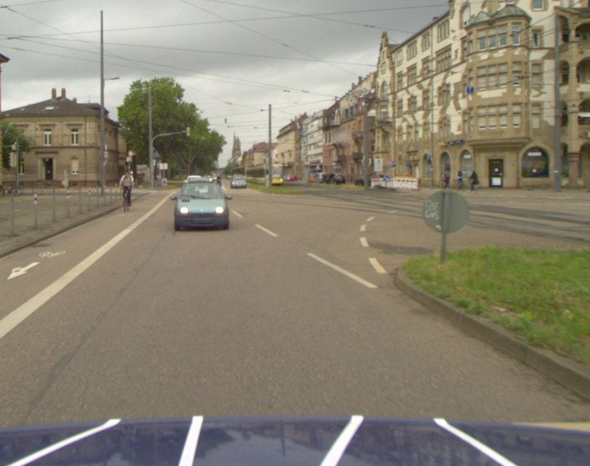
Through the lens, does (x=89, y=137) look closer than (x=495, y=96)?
No

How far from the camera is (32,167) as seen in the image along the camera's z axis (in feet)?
184

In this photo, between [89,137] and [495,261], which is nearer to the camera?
[495,261]

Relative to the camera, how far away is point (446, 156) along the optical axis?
55.7 m

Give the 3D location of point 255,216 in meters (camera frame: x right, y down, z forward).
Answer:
(-1.74, -0.64, 18.37)

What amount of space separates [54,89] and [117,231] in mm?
57622

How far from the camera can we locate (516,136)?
45.3 m

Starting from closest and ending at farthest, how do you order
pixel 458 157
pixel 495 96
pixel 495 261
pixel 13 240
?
pixel 495 261 < pixel 13 240 < pixel 495 96 < pixel 458 157

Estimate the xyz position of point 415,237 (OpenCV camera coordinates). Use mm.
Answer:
(2806, 61, 12821)

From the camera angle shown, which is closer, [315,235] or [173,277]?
[173,277]

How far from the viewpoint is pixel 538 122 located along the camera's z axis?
46.9 metres

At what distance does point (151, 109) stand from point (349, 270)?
65.4 meters

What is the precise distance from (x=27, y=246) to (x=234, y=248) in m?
5.00

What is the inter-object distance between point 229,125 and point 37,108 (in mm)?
37019

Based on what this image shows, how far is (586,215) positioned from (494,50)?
30.7 metres

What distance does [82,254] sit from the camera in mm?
9982

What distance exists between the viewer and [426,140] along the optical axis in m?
58.7

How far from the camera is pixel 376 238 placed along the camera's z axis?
12.8 metres

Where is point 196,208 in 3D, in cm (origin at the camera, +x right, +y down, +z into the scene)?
(-288, -68, 1306)

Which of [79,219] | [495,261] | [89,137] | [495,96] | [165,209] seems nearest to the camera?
[495,261]

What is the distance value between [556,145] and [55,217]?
146 ft

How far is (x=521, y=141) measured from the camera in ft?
150

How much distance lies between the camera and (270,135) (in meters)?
47.5
